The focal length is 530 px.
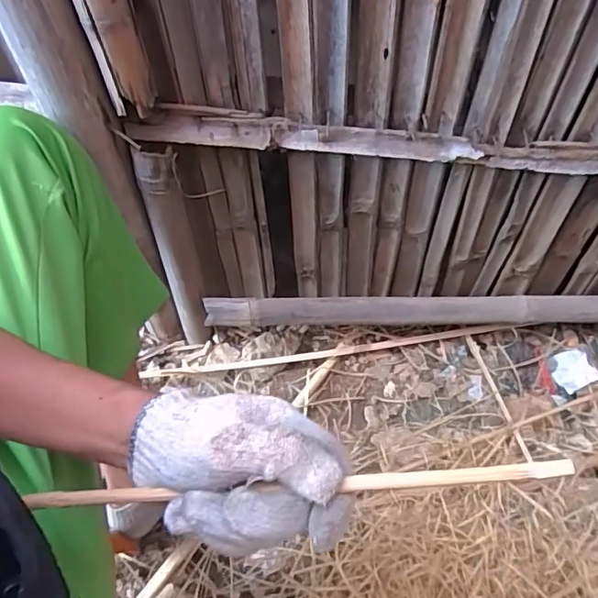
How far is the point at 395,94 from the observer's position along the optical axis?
59.3cm

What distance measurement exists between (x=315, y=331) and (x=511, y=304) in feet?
1.069

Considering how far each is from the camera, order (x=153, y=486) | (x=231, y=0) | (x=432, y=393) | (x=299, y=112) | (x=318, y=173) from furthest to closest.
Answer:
(x=432, y=393), (x=318, y=173), (x=299, y=112), (x=231, y=0), (x=153, y=486)

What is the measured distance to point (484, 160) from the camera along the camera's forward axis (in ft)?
2.059

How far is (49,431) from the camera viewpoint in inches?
14.56

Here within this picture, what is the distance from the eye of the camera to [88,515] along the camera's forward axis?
465mm

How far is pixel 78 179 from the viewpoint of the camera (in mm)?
536

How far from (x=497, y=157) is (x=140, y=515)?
25.16 inches

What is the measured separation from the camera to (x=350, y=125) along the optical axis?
2.062 ft

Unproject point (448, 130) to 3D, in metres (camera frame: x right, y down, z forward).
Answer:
(0.177, -0.198, 0.628)

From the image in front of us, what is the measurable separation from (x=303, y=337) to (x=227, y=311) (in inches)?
6.90

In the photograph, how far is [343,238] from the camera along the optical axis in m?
0.776

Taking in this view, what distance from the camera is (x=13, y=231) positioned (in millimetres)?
487

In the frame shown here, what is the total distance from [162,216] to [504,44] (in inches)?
17.40

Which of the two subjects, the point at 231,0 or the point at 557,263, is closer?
the point at 231,0

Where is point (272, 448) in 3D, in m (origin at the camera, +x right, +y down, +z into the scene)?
(-0.015, 0.085, 0.302)

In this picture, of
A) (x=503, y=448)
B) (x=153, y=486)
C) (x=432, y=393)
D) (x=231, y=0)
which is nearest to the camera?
(x=153, y=486)

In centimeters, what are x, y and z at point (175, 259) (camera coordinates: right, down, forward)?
(-17.7, -5.7, 76.7)

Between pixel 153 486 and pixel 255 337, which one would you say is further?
pixel 255 337

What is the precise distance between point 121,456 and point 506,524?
559 mm

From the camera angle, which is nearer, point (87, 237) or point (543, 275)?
point (87, 237)

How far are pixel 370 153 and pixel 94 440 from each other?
438 millimetres

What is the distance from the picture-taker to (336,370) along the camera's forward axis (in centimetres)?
90.4
